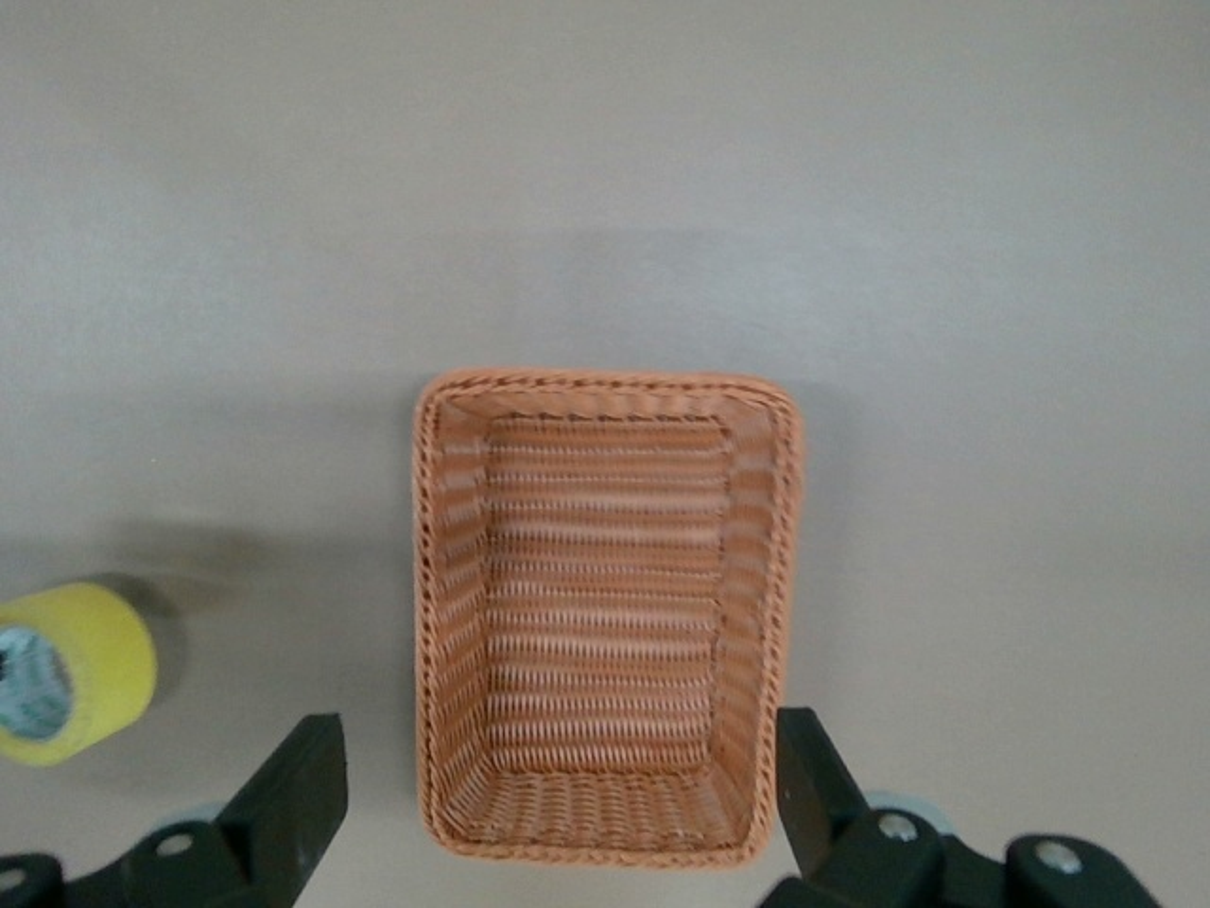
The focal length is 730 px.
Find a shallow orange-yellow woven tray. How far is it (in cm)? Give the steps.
Pixel: (607, 515)
Edges: (419, 612), (785, 623)
Span in pixels = sqrt((785 - 419)^2 + (623 - 612)^2) = 366 px
Real span: about 24.1 cm
Distance = focal length * real span / span in pixels = 730 * 24.1 / 366 = 48.1 cm
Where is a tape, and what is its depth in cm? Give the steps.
Pixel: (78, 651)
Edges: (78, 583), (78, 751)
Span in pixels = 751 - 583 = 168 px
Real span: about 11.6 cm
Distance = focal length * real span / span in pixels = 730 * 11.6 / 168 = 50.4 cm
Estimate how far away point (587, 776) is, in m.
0.560
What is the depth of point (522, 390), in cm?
46.1
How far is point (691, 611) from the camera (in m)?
0.538
